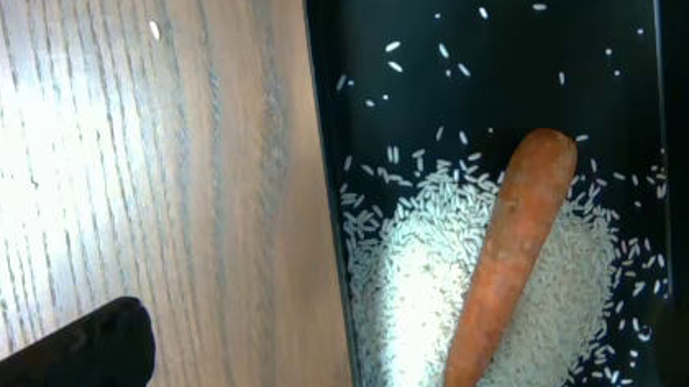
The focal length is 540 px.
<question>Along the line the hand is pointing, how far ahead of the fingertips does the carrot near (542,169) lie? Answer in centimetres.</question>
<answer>12.3cm ahead.</answer>
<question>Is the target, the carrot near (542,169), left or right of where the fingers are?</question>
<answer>Going by the photo, right.</answer>
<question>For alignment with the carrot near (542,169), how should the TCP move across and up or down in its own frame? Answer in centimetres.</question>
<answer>Move the gripper 6.1cm to the right and 3.8cm down.</answer>
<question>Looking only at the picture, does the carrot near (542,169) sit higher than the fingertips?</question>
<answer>Yes.</answer>
